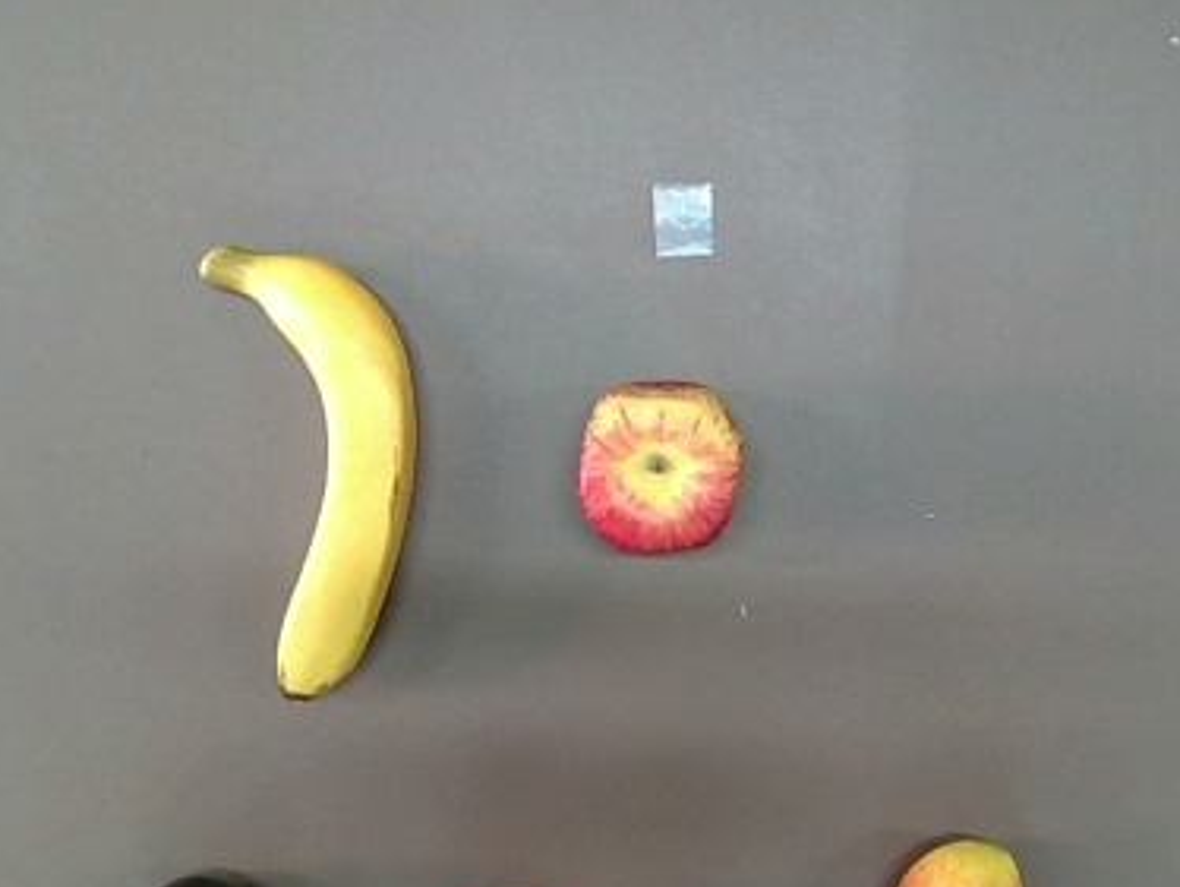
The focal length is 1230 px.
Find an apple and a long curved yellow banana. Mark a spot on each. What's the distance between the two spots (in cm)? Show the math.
Apple: at (664, 446), depth ≈ 46.1 cm
Long curved yellow banana: at (320, 304), depth ≈ 49.0 cm
Difference in the image plane ≈ 14.9 cm
Depth difference = 49.0 - 46.1 = 2.9 cm
Distance = √(difference in the image plane² + depth difference²) = √(14.9² + 2.9²) = 15.2 cm
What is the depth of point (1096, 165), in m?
0.51
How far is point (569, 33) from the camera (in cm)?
50.5
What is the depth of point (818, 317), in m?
0.52
